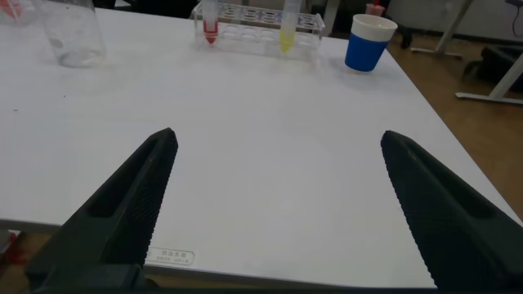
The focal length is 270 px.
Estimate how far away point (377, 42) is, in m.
0.461
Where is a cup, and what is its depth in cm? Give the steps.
Location: (373, 28)
Opposite edges: (365, 71), (376, 16)
Span in pixels = √((376 - 365)² + (71 - 16)²) = 56 px
Real span ≈ 9.9 cm
Distance from the camera = focal length × real span / span in pixels = 270 × 9.9 / 56 = 47.7 cm
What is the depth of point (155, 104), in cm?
37.3
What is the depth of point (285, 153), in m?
0.323
